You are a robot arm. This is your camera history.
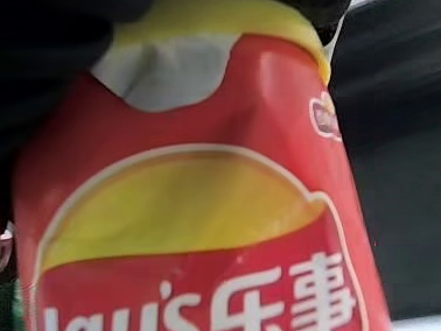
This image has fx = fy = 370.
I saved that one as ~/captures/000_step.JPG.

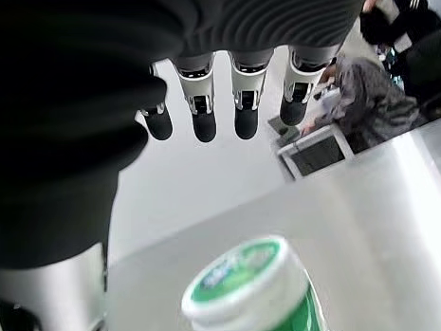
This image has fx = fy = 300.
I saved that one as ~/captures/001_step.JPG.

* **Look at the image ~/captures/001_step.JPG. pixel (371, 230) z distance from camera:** 0.262 meters
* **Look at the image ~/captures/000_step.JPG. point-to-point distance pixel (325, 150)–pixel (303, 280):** 0.029 meters
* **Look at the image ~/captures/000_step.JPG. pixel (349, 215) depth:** 0.081 meters
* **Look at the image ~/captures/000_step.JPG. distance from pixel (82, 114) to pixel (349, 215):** 0.060 meters
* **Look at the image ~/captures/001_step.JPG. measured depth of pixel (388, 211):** 0.276 meters
